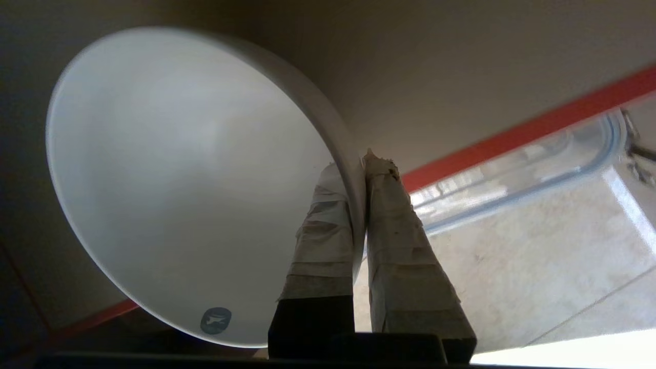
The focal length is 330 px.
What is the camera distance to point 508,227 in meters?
0.615

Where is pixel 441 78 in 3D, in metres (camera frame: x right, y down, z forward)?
(0.048, -0.047, 0.142)

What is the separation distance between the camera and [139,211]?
16.2 cm

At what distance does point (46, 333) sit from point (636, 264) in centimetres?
82.0

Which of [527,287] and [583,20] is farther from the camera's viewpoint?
[527,287]

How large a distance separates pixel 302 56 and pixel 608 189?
0.603 m

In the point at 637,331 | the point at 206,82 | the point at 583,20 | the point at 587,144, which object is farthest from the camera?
the point at 637,331

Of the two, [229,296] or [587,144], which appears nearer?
[229,296]

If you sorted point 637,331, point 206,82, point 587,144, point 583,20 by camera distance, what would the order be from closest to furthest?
point 583,20
point 206,82
point 587,144
point 637,331

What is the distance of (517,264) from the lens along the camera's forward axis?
2.035ft

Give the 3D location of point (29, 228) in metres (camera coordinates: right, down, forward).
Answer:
(-0.279, 0.038, 0.303)

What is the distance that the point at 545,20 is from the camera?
12.2 cm

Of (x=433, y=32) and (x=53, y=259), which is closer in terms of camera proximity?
(x=433, y=32)

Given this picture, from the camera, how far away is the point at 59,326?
0.323 meters

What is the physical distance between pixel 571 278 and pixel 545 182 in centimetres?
40.2

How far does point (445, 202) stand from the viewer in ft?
1.136

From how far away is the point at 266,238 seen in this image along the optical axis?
0.179 meters

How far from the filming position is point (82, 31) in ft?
0.748

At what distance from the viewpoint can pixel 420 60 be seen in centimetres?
14.5

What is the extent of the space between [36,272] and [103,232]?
10.00 inches

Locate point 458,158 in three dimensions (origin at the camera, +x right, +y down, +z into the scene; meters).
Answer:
(0.056, -0.013, 0.145)

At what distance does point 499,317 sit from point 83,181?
72.6cm

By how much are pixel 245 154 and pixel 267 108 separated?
2.9 cm
